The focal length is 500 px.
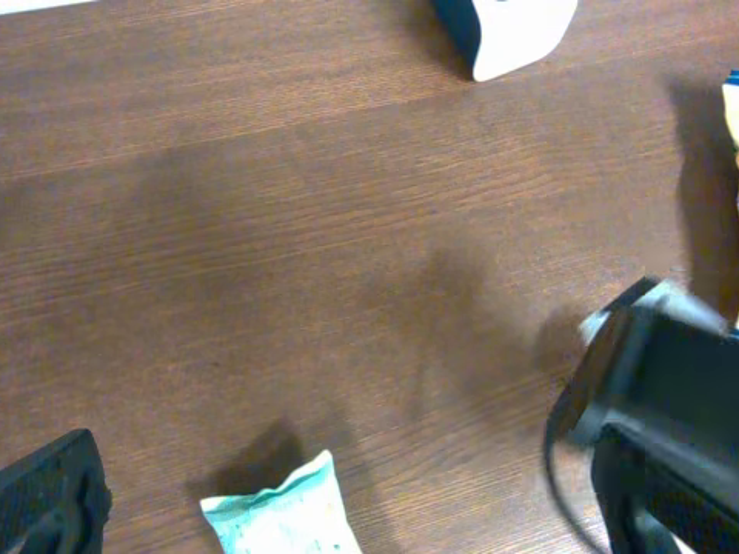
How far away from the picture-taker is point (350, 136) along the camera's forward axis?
395 mm

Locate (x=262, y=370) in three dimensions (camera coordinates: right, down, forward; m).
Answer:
(-0.073, 0.063, 0.338)

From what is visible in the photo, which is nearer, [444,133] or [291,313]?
[291,313]

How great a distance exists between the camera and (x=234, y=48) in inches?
15.92

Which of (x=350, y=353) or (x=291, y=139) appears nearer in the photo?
(x=350, y=353)

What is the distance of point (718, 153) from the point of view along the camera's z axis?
17.03 inches

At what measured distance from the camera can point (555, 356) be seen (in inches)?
14.35

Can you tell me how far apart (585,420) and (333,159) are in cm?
27.7

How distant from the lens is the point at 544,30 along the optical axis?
15.72 inches

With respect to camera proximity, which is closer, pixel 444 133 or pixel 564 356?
pixel 564 356

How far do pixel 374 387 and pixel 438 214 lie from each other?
13.9 cm

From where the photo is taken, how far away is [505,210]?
393 millimetres

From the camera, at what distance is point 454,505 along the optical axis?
32.9 cm

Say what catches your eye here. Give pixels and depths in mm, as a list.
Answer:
- scanner (504, 28): 376 mm

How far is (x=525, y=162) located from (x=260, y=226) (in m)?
0.217

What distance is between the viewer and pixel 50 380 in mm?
319

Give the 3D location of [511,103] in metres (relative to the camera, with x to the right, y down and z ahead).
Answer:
(0.119, -0.145, 0.421)

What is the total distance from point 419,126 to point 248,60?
0.149 meters
